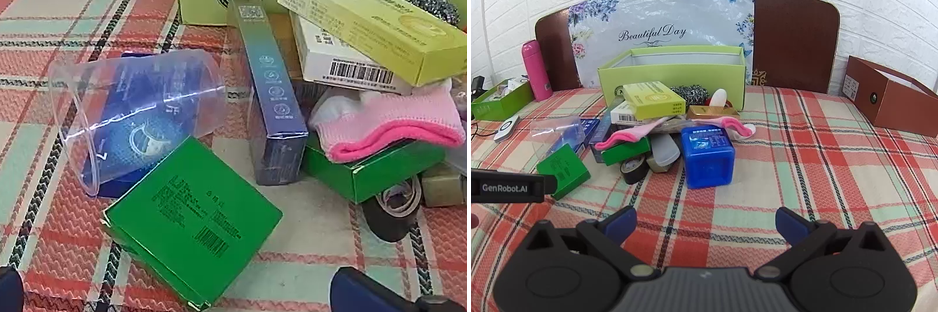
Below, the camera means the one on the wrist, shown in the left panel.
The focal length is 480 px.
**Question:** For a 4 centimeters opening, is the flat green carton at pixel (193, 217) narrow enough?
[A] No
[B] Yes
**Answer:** [A]

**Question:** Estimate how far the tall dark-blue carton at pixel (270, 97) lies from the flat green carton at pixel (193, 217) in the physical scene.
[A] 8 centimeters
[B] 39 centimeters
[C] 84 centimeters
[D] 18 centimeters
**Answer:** [A]

